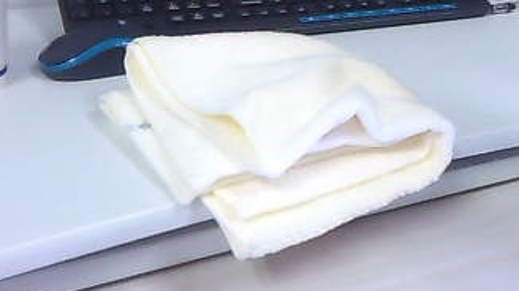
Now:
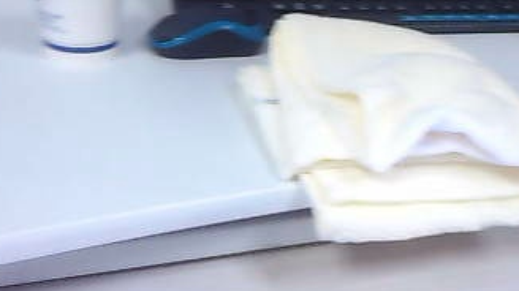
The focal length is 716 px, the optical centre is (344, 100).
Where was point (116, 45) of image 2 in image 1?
[5, 72]
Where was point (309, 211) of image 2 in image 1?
[215, 222]
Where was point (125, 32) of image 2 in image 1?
[14, 58]
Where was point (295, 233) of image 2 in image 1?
[203, 245]
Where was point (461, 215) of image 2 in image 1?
[365, 208]
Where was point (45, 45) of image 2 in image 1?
out of view
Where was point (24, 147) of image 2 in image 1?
out of view
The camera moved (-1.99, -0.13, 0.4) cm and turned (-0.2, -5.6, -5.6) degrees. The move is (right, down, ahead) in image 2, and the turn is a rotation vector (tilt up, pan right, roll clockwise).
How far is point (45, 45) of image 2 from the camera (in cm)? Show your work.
Same point in image 1: out of view, so can't triangulate
Depth by eye ≈ 55.3 cm
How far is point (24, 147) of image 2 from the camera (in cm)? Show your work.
Same point in image 1: out of view, so can't triangulate
Depth by eye ≈ 42.3 cm
